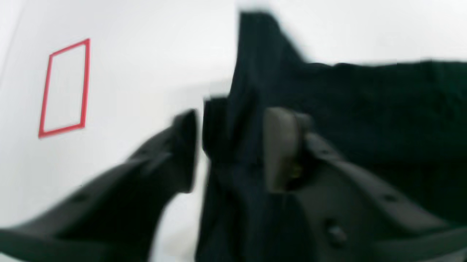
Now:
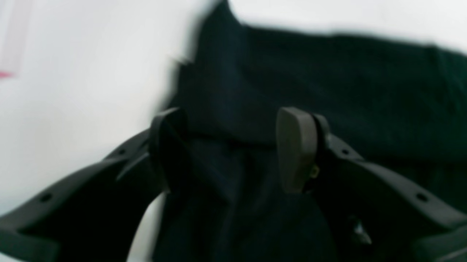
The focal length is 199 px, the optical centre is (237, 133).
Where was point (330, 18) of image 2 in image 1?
[330, 40]
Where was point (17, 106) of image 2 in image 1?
[80, 148]
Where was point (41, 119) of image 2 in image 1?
[100, 156]
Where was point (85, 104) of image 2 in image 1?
[133, 141]
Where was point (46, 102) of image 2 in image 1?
[102, 142]
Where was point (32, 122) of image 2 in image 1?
[94, 159]
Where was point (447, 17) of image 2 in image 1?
[445, 22]
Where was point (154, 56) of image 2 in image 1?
[182, 94]
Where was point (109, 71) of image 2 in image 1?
[148, 111]
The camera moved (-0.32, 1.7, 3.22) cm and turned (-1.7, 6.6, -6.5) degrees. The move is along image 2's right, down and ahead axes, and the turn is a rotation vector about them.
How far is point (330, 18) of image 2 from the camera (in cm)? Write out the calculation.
Same point in image 1: (330, 40)
Lens distortion: small
Corrected for the turn = (330, 40) rotated by (1.7, -6.6, 6.5) degrees = (314, 47)
Disparity in y = 47 - 18 = 29 px
Pixels from centre = 47 - 133 = -86 px
Depth = (focal length * move down - pixels from centre * move ahead) / disparity = (199 * 1.7 - (-86) * 3.22) / 29 = (338.3 - (-276.92)) / 29 = 615.22 / 29 = 21.2 cm
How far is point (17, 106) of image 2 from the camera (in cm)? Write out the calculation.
Same point in image 1: (80, 148)
Lens distortion: too large to triangulate
Depth ~ 22.3 cm
